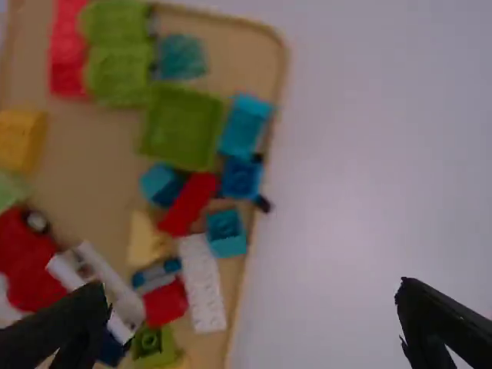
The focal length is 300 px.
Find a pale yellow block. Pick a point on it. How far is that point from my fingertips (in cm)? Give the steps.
Where the fingertips would meet: pixel (254, 296), depth ≈ 9.5 cm
Pale yellow block: pixel (147, 246), depth ≈ 26.6 cm
Ahead = object depth - fingertip depth = 26.6 - 9.5 = 17.1 cm
Right of the fingertips ≈ -9.4 cm
Down from the fingertips ≈ 1.8 cm
Distance = sqrt(ahead^2 + right^2 + down^2) = sqrt(17.1^2 + (-9.4)^2 + 1.8^2) = 19.6 cm
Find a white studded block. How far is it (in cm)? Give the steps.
Location: (201, 268)
Opposite edges: (194, 234), (210, 331)
Apparent span = sqrt((210 - 194)^2 + (331 - 234)^2) = 98 px
Real span ≈ 9.8 cm
Depth = focal length * real span / apparent span = 300 * 9.8 / 98 = 30.0 cm
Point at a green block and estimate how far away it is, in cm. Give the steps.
Location: (183, 127)
Opposite edges: (171, 165), (191, 90)
Apparent span = sqrt((191 - 171)^2 + (165 - 90)^2) = 78 px
Real span ≈ 6.6 cm
Depth = focal length * real span / apparent span = 300 * 6.6 / 78 = 25.4 cm
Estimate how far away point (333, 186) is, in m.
0.297
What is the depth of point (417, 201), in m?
0.298
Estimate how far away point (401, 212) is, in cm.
29.9
